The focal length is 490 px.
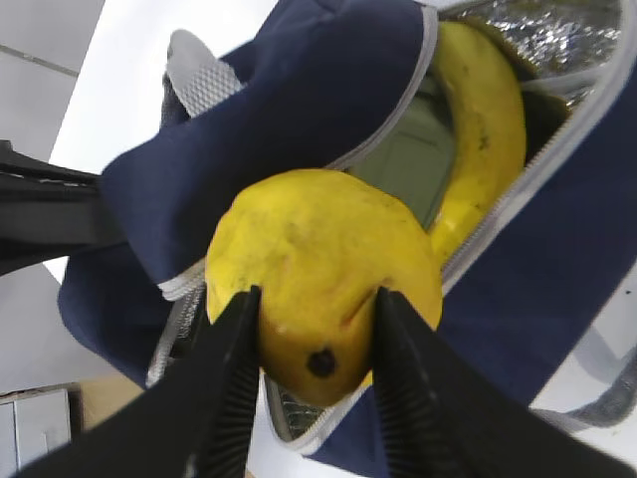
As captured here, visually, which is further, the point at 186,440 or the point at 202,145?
the point at 202,145

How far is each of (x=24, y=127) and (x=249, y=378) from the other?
79.3 centimetres

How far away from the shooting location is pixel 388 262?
116 mm

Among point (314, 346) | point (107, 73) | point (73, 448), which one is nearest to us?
point (73, 448)

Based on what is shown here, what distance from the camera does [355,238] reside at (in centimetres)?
11.4

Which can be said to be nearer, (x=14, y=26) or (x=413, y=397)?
(x=413, y=397)

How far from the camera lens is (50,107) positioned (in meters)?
0.75

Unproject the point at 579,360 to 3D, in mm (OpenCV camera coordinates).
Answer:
(150, 81, 285)

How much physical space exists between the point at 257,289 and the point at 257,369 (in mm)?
17

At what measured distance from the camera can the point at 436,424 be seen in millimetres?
67

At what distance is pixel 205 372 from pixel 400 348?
35 millimetres

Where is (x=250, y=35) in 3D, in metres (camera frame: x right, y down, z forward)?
(-0.065, -0.172, 0.456)

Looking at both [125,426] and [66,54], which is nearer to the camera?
[125,426]

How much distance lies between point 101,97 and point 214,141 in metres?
0.51

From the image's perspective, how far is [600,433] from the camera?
0.903ft

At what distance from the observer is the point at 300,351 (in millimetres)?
101

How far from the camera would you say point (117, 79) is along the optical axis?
0.57m

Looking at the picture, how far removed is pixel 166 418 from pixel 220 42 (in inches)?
18.17

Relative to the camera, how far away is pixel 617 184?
0.516 ft

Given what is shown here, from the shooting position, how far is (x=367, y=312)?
0.11 meters

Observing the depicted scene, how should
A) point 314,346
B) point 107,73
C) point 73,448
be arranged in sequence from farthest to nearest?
point 107,73 > point 314,346 > point 73,448

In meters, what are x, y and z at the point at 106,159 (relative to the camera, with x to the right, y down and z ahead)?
(-0.250, -0.071, 0.574)

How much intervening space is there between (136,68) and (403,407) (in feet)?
1.81
